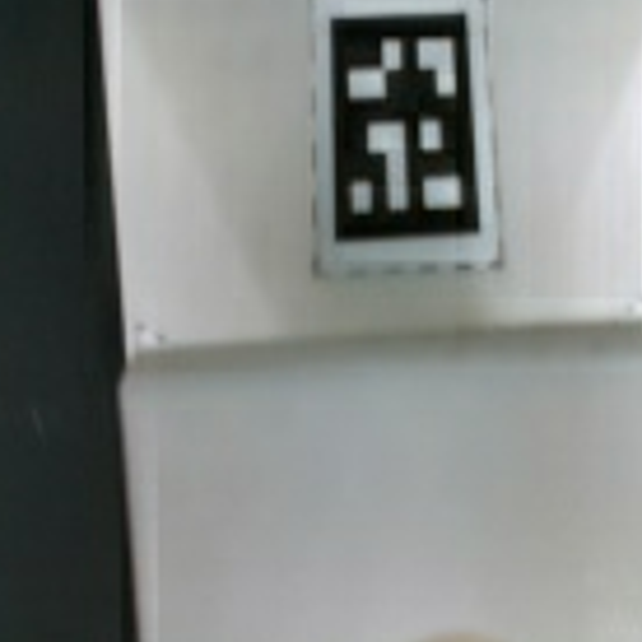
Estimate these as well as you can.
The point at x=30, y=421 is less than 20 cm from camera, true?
Yes
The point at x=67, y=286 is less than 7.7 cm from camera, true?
No
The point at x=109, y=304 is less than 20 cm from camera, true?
Yes
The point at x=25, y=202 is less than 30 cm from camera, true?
Yes
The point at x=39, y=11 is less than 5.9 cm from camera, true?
No
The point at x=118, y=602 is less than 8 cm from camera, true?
No
